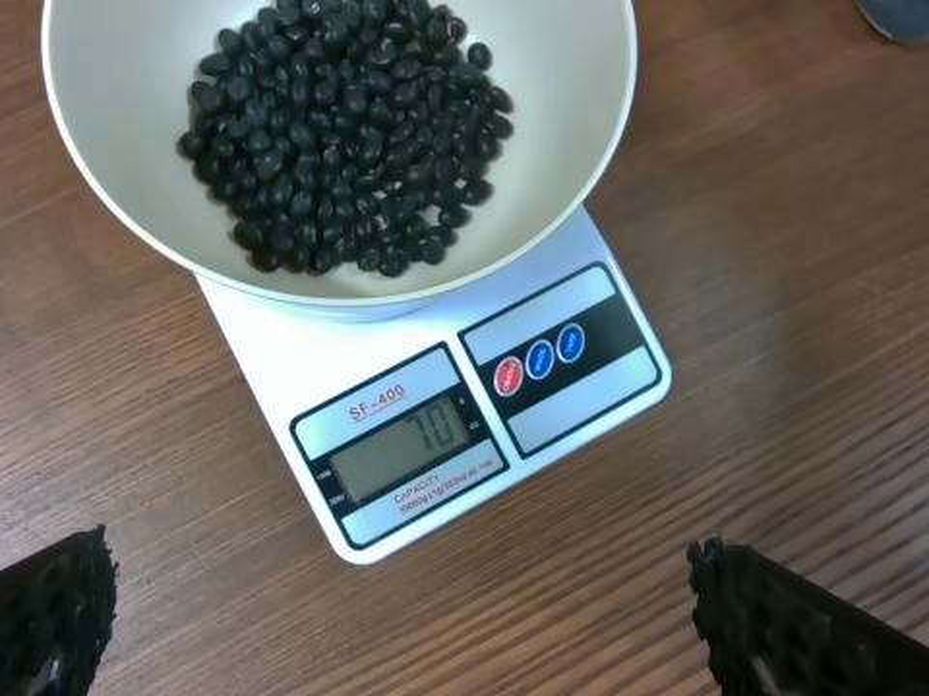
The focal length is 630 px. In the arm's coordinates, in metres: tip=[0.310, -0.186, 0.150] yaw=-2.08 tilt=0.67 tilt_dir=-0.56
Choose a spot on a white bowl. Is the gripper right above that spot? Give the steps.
White bowl: at (128, 47)
Going straight down, the gripper lands at: (401, 518)
Error right in the image ~ -0.093 m
Error up in the image ~ 0.150 m
Image right, in the arm's axes = (cos(yaw), sin(yaw)) = (cos(-2.08), sin(-2.08)) = (-0.487, -0.873)
Image up, in the arm's axes = (-sin(yaw), cos(yaw)) = (0.873, -0.487)
Move = error right * image right + error up * image up = -0.093 * (-0.487, -0.873) + 0.150 * (0.873, -0.487) = (0.176, 0.008) m
New position = tip + move = (0.310, -0.186) + (0.176, 0.008) = (0.486, -0.178) m
Length of the move = sqrt(0.176**2 + 0.008**2) = 0.176 m
Lined up (within 0.02 m)? 0.176 >= 0.02, so no
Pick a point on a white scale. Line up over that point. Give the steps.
White scale: at (424, 405)
Going straight down, the gripper lands at: (401, 518)
Error right in the image ~ 0.007 m
Error up in the image ~ 0.042 m
Image right, in the arm's axes = (cos(yaw), sin(yaw)) = (cos(-2.08), sin(-2.08)) = (-0.487, -0.873)
Image up, in the arm's axes = (-sin(yaw), cos(yaw)) = (0.873, -0.487)
Move = error right * image right + error up * image up = 0.007 * (-0.487, -0.873) + 0.042 * (0.873, -0.487) = (0.033, -0.027) m
New position = tip + move = (0.310, -0.186) + (0.033, -0.027) = (0.343, -0.213) m
Length of the move = sqrt(0.033**2 + (-0.027)**2) = 0.043 m
Lined up before the move (within 0.02 m)? 0.043 >= 0.02, so no
